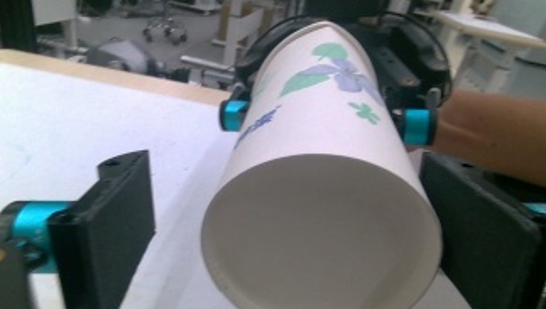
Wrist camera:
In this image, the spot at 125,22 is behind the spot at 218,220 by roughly 11.0 feet.
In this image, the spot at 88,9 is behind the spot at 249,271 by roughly 11.0 feet.
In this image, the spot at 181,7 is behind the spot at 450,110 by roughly 13.3 feet.
